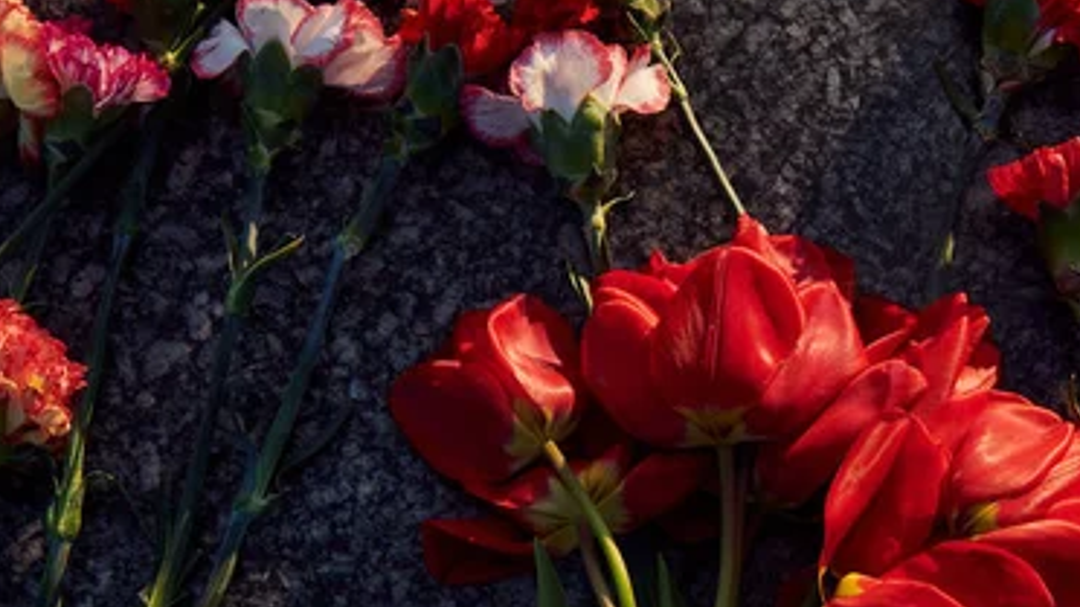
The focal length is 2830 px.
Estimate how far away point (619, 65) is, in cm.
84.1
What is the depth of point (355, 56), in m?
0.852
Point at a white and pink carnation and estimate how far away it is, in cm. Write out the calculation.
Pixel: (564, 85)
Opposite edges: (463, 108), (663, 68)
Size in pixels = sqrt((663 - 463)**2 + (108 - 68)**2) = 204 px
Physical size ~ 6.1 cm
Depth = focal length * physical size / size in pixels = 2830 * 6.1 / 204 = 84.6 cm
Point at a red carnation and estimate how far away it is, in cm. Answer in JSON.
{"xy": [1066, 175], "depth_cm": 84.4}
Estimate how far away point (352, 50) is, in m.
0.851
